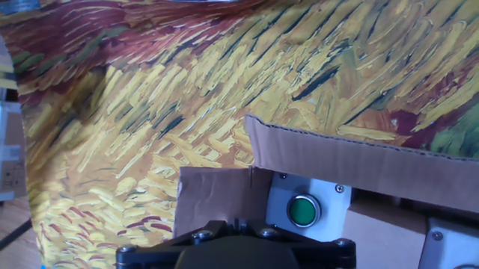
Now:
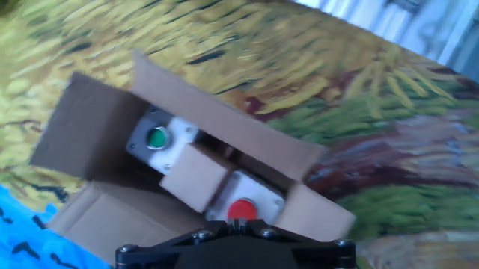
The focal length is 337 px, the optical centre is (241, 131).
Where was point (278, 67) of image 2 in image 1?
[419, 60]
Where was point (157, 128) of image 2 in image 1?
[299, 198]
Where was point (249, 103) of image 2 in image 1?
[396, 120]
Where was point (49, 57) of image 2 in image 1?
[145, 146]
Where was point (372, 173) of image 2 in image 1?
out of view
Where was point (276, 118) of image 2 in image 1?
[444, 128]
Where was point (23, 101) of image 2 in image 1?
[135, 200]
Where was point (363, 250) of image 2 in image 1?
out of view
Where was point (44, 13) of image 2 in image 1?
[127, 101]
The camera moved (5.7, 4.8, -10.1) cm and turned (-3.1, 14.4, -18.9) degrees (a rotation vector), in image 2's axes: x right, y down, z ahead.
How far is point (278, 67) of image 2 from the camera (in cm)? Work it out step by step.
In image 1: (419, 60)
Lens distortion: small
With the camera's turn undone = (419, 60) rotated by (3.1, -14.4, 18.9) degrees = (338, 92)
Disparity in x = 338 − 278 = 60 px
Pixels from centre = 338 − 241 = 97 px
Depth = (focal length × move right − pixels from centre × move ahead) / disparity = (337 × 5.7 − 97 × (-10.1)) / 60 = (1920.9 − (-979.7)) / 60 = 2900.6 / 60 = 48.3 cm
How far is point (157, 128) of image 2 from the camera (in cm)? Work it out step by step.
In image 1: (299, 198)
Lens distortion: small
With the camera's turn undone = (299, 198) rotated by (3.1, -14.4, 18.9) degrees = (194, 180)
Disparity in y = 180 − 128 = 52 px
Pixels from centre = 180 − 131 = 49 px
Depth = (focal length × move down − pixels from centre × move ahead) / disparity = (337 × 4.8 − 49 × (-10.1)) / 52 = (1617.6 − (-494.9)) / 52 = 2112.5 / 52 = 40.6 cm
